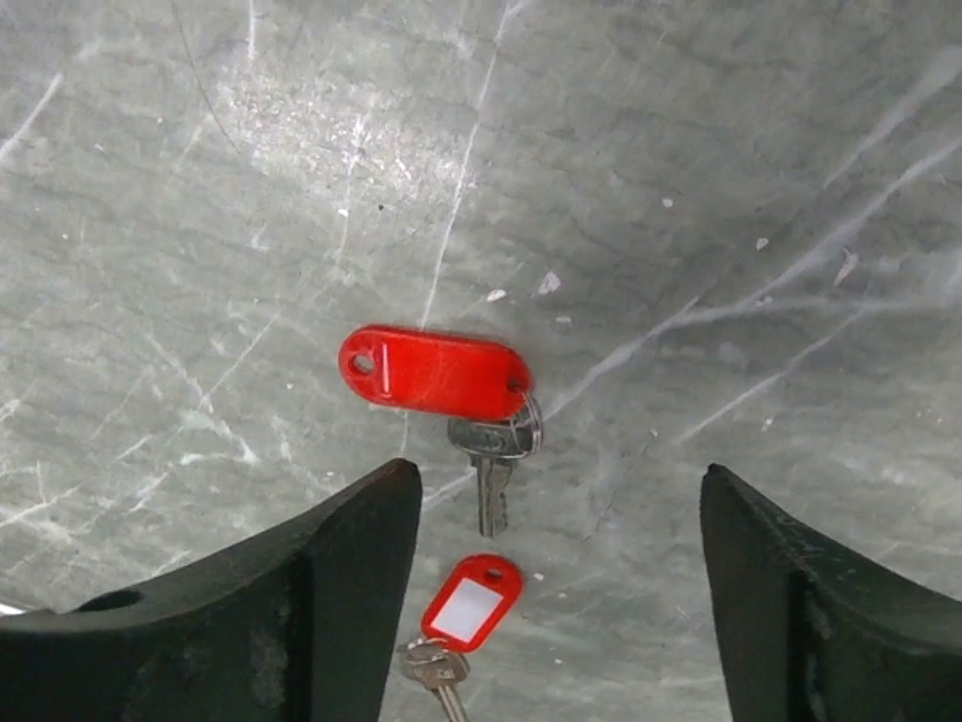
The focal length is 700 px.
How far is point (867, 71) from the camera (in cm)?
13.4
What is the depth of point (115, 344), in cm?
18.1
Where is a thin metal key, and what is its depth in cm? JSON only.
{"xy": [495, 442], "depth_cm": 18.9}
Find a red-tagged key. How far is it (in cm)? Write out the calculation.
Pixel: (429, 371)
Edges: (338, 357), (530, 389)
Size in pixels = sqrt((530 - 338)^2 + (389 - 357)^2) = 195 px
Actual size: about 4.9 cm
Depth = focal length * actual size / size in pixels = 700 * 4.9 / 195 = 17.6 cm
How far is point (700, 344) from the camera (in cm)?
17.0
